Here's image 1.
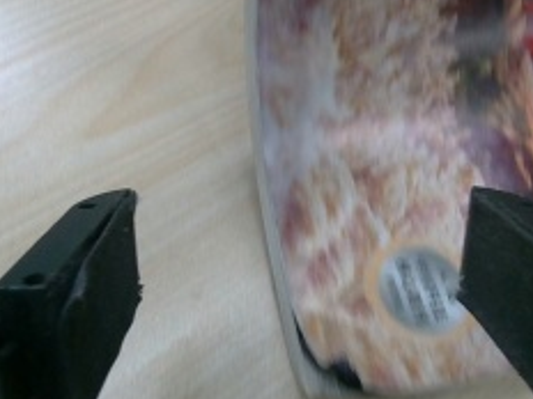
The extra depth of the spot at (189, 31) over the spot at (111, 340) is 0.116m.
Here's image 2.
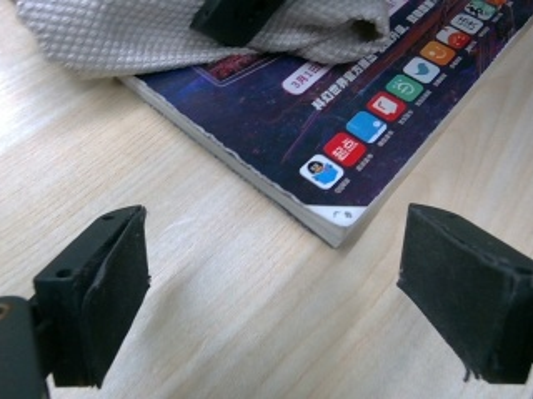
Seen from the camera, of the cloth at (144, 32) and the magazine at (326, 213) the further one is the cloth.
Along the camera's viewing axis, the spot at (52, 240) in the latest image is 0.122m out.
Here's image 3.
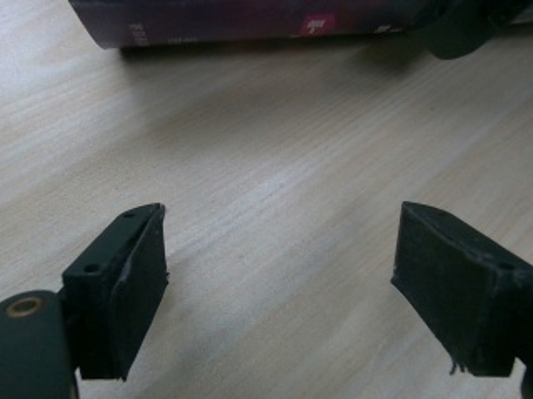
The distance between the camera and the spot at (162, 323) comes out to 0.106m.
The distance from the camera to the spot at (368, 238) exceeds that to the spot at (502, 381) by 0.030m.
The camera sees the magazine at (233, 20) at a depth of 0.136m.
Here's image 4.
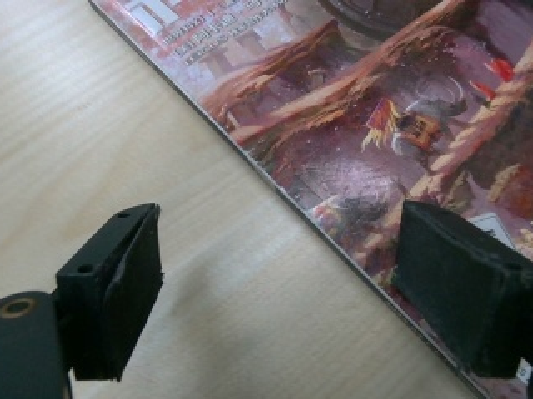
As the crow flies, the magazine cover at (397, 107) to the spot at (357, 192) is 0.034m.
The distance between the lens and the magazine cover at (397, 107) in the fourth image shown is 0.115m.
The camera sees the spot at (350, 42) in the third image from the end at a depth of 0.154m.
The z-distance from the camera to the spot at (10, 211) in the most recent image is 0.133m.
